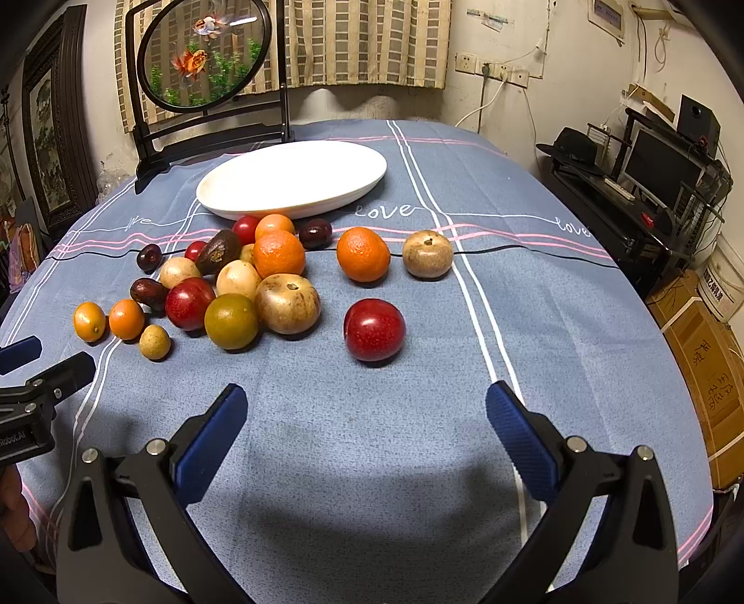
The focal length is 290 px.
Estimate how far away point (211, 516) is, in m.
0.103
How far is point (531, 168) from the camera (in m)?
1.102
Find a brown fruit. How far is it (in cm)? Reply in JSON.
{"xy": [288, 303], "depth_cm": 17.3}
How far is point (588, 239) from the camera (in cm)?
28.0
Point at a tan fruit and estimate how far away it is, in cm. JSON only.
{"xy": [427, 250], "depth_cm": 21.5}
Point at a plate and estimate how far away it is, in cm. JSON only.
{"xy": [303, 179], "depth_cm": 36.4}
